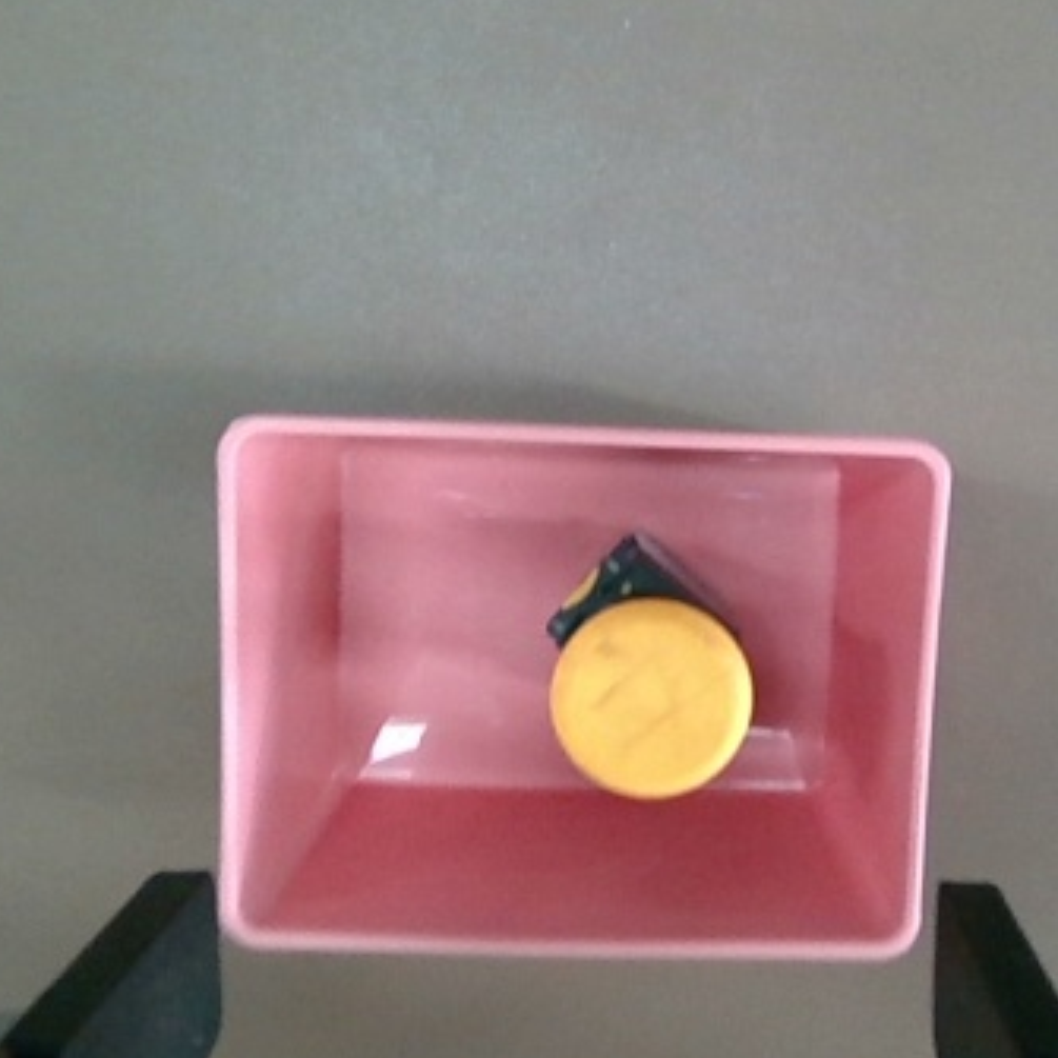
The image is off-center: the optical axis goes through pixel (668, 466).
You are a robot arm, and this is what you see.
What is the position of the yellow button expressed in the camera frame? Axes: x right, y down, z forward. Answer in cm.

[-0.4, 4.4, 23.3]

